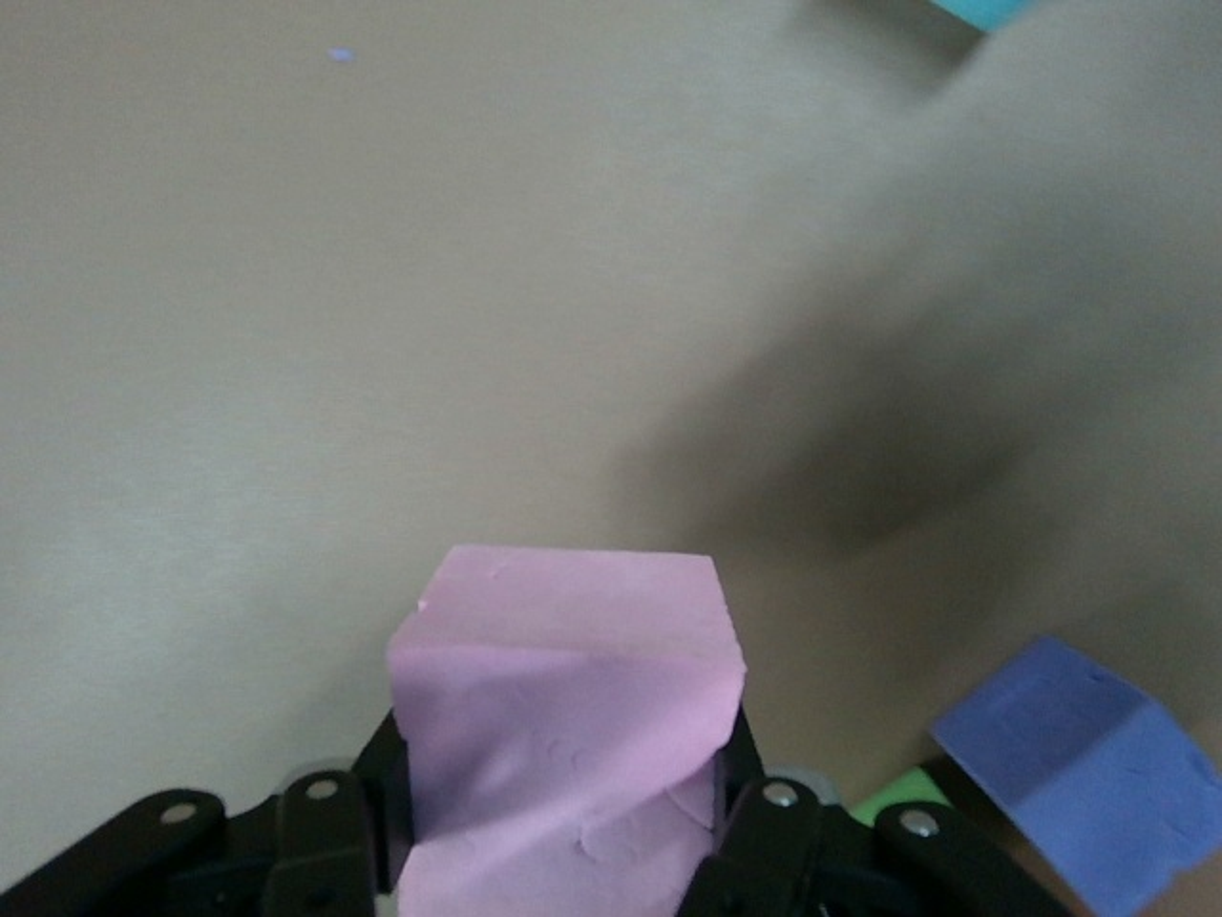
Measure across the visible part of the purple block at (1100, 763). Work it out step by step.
Physical size ≈ 6.1 cm
Opposite edges: (1023, 834), (1161, 708)
Apparent size = sqrt((1161 - 1023)^2 + (834 - 708)^2) = 187 px
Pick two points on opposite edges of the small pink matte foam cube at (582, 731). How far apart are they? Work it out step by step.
Physical size ≈ 5.9 cm
Opposite edges: (401, 731), (730, 731)
Apparent size = 730 - 401 = 329 px
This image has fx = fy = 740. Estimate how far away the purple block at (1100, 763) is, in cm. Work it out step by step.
Distance = focal length * physical size / apparent size = 740 * 6.1 / 187 = 24.1 cm
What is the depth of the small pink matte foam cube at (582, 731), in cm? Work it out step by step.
Distance = focal length * physical size / apparent size = 740 * 5.9 / 329 = 13.3 cm
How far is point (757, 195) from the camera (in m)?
0.265
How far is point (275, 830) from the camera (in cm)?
10.6
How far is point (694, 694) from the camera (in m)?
0.127
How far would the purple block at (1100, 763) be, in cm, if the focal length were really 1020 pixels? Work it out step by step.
Distance = focal length * physical size / apparent size = 1020 * 6.1 / 187 = 33.3 cm
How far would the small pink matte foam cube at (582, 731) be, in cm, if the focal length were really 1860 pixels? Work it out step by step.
Distance = focal length * physical size / apparent size = 1860 * 5.9 / 329 = 33.4 cm
